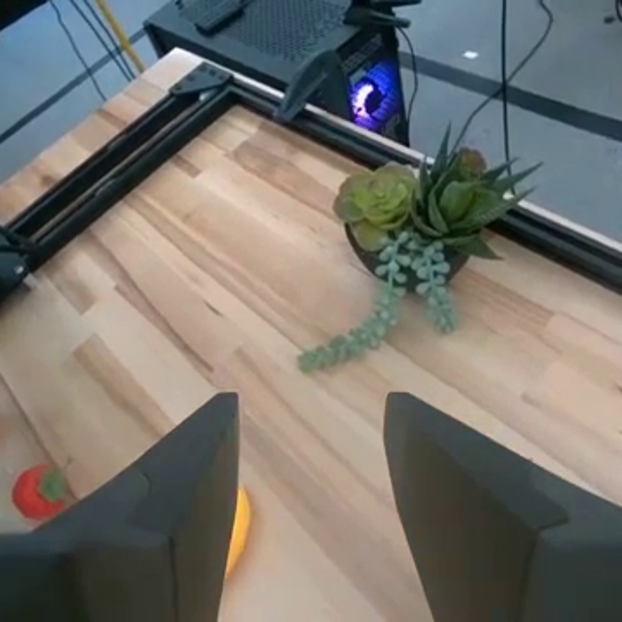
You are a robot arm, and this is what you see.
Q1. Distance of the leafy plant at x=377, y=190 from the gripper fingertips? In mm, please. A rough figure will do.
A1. 332 mm

